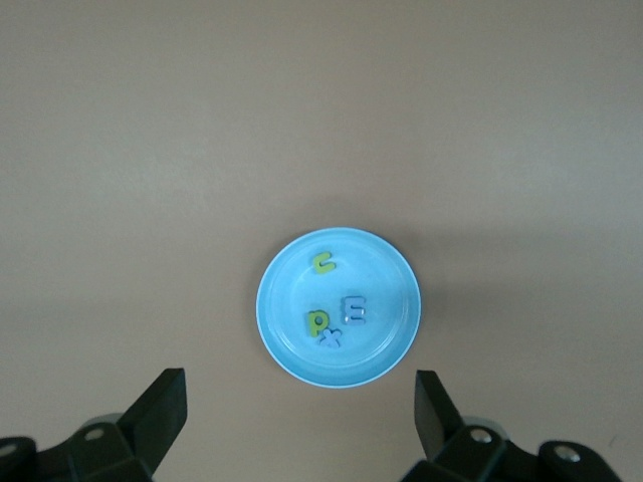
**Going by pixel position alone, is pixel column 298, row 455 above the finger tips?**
No.

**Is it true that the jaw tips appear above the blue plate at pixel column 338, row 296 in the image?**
No.

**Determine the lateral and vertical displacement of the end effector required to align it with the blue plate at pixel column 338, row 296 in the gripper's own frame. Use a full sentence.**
To center the blue plate at pixel column 338, row 296 on the tool axis, the gripper moves 27 millimeters right and 31 millimeters down.

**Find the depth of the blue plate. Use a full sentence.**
Along the camera's viewing axis, the blue plate is 491 millimeters out.

